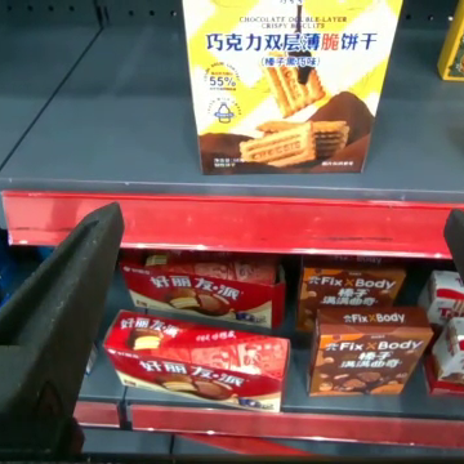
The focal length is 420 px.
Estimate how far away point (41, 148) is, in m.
0.34
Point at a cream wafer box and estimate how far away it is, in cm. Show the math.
Location: (289, 56)
Edge pixels: (191, 87), (382, 87)
Size in pixels = 382 - 191 = 191 px
Physical size ≈ 11.7 cm
Depth = focal length × physical size / size in pixels = 420 × 11.7 / 191 = 25.7 cm
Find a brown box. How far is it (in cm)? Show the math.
Location: (369, 340)
Edge pixels: (313, 352), (423, 350)
Size in pixels = √((423 - 313)² + (352 - 350)²) = 110 px
Physical size ≈ 13.9 cm
Depth = focal length × physical size / size in pixels = 420 × 13.9 / 110 = 53.1 cm
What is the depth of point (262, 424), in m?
0.61
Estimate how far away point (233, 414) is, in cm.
59.6
